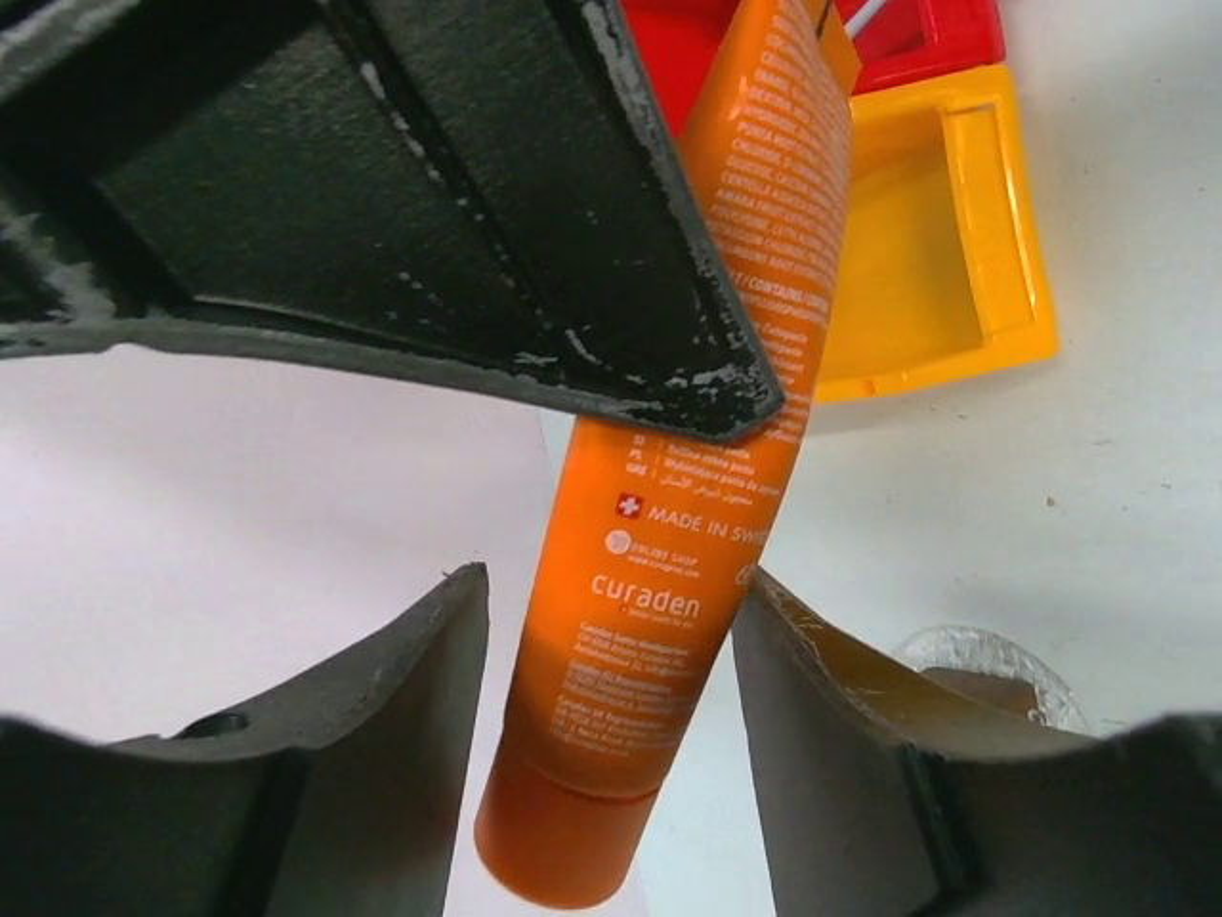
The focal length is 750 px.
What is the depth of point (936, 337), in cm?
36.4
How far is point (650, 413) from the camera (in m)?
0.099
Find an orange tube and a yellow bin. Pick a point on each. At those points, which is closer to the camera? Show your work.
Orange tube: pixel (659, 526), depth ≈ 10.6 cm
Yellow bin: pixel (944, 300), depth ≈ 35.8 cm
Compare the depths: 10.6 < 35.8
Answer: orange tube
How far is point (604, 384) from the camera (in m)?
0.097
